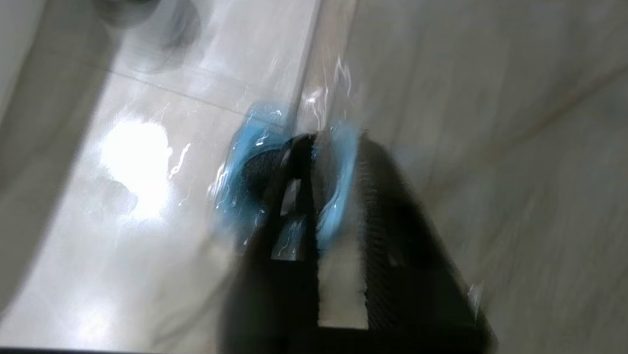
> Depth reading at the surface at x=177, y=196? I need it in inches.
18.5
> The surface at x=217, y=173 — depth? I need it in inches.
19.1
> Report the depth value at the surface at x=94, y=205. I need it in inches.
17.3
> What depth would a depth sensor at the camera report for the surface at x=485, y=283? I need it in inches.
21.6
> Is it the surface at x=487, y=31 or the surface at x=67, y=338 that's farther from the camera?
surface at x=487, y=31
> Is the surface at x=554, y=29 more distant from the camera than 40 inches? (yes/no)
no
